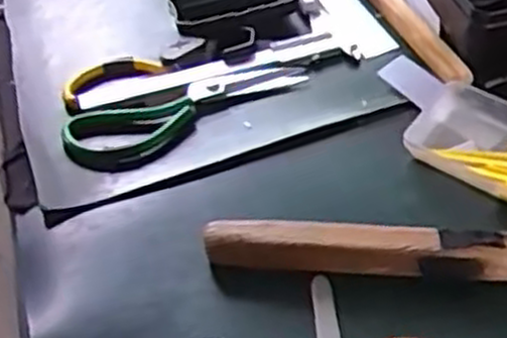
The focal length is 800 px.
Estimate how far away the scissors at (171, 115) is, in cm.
62.0
